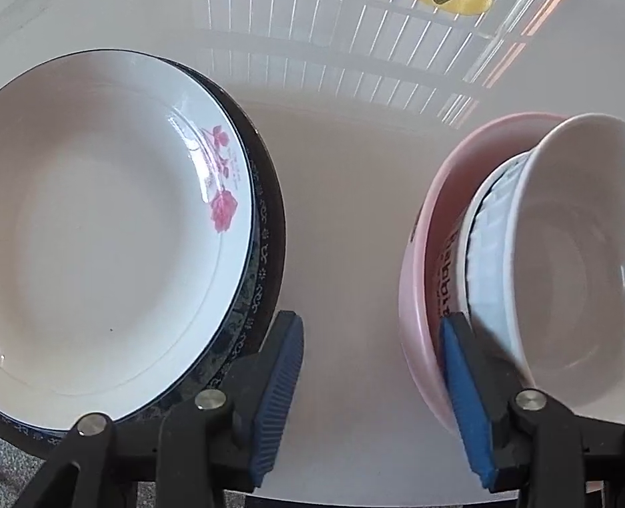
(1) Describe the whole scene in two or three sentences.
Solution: A stack of round plates or shallow dishes sits on the left, the top one white with a pink flower design. On the right is a nested group of bowls in pink and white, all on a pale surface with a slotted pattern at the top. Black gripper fingers with blue pads reach in from the bottom of the view.
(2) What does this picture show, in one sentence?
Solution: Two black grippers with blue pads are near a stack of plates and a set of nested bowls on a pale surface.
(3) Between the point located at <349, 124> and the dark blue-rimmed plate located at <265, 232>, which is further from where the shot was taken? Use a full sentence.
Solution: Measured from the camera, the farther of the dark blue-rimmed plate located at <265, 232> and the point located at <349, 124> is the point located at <349, 124>.
(4) the depth at the spot at <159, 213>? No need to be exact. Use a full sentence.
Solution: The distance between the lens and the spot at <159, 213> is 0.18 m.
(5) Is it the white rose plate located at <89, 232> or the ribbed white bowl located at <486, 232> that's farther from the camera? Use a full sentence.
Solution: Between the ribbed white bowl located at <486, 232> and the white rose plate located at <89, 232>, the one that lies farther from the camera is the white rose plate.
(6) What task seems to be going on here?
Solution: Stacked dishes and bowls seem to be being handled or sorted with grippers.
